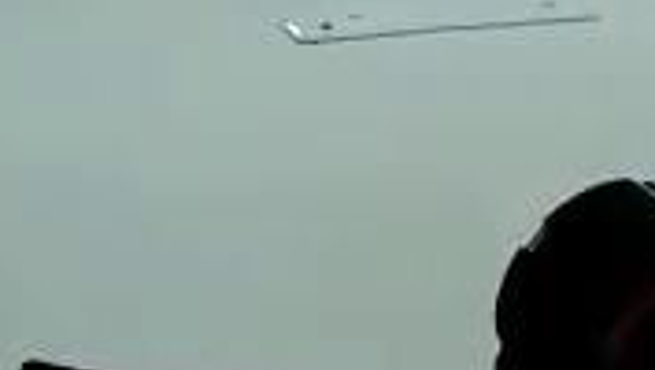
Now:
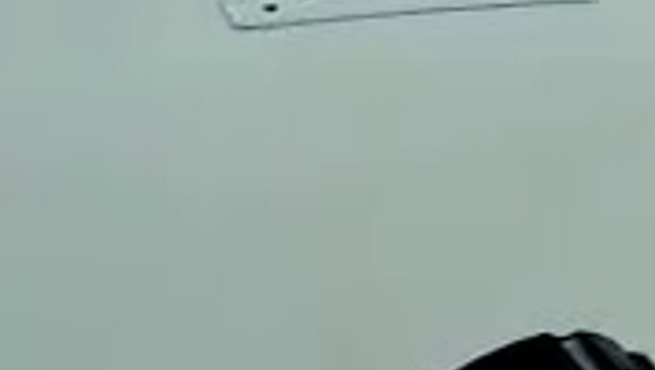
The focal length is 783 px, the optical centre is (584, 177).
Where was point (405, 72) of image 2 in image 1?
[452, 72]
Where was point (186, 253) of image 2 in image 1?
[299, 197]
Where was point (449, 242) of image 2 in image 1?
[513, 186]
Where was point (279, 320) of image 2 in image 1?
[386, 238]
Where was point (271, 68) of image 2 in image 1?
[339, 70]
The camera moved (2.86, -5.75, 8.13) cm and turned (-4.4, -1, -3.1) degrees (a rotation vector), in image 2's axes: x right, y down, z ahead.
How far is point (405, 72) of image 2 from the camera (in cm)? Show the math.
Match in image 1: (452, 72)
Lens distortion: small
Without the rotation = (452, 72) rotated by (4.4, 1, 3.1) degrees = (472, 4)
Parallax in y = 4 - 72 = -68 px
Pixels from centre = 4 - 177 = -173 px
Depth = (focal length * move down - pixels from centre * move ahead) / parallax = (783 * (-5.75) - (-173) * 8.13) / (-68) = (-4502.25 - (-1406.49)) / (-68) = -3095.76 / (-68) = 45.5 cm
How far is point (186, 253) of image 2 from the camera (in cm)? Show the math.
Match in image 1: (299, 197)
Lens distortion: too large to triangulate
Depth ≈ 29.0 cm
